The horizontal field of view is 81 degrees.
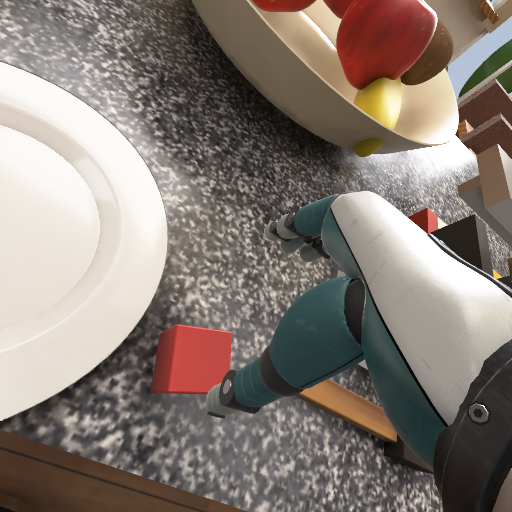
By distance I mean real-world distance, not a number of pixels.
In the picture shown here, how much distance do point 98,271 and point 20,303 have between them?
5.7 cm

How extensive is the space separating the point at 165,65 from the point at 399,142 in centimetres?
33.1

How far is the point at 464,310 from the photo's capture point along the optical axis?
68 millimetres

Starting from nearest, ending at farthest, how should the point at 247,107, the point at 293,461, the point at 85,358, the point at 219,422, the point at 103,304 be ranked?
the point at 85,358 → the point at 103,304 → the point at 219,422 → the point at 293,461 → the point at 247,107

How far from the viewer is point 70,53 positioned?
32.9cm

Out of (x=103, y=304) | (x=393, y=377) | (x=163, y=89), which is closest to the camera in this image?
(x=393, y=377)

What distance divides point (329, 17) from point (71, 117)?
0.67 meters

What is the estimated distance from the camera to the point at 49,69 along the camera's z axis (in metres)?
0.31

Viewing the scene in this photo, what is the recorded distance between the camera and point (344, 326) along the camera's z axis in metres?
0.09

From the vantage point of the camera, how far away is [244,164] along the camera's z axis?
16.20 inches

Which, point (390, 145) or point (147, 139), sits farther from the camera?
point (390, 145)

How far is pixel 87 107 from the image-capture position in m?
0.30

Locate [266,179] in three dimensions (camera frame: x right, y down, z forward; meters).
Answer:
(0.015, -0.108, 0.424)

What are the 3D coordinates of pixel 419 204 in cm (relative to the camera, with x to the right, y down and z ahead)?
(35.5, -11.2, 65.4)

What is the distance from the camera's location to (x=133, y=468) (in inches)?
9.08

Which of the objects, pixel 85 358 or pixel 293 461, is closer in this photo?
pixel 85 358

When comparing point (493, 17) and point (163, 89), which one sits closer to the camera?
point (163, 89)

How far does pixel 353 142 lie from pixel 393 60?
12.7 cm

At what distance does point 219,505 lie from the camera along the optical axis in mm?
1074

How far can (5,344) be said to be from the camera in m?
0.21

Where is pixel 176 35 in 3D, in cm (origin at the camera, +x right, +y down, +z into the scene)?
(-11.4, -31.6, 43.1)

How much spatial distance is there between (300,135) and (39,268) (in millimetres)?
422

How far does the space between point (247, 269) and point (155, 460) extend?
0.20 m
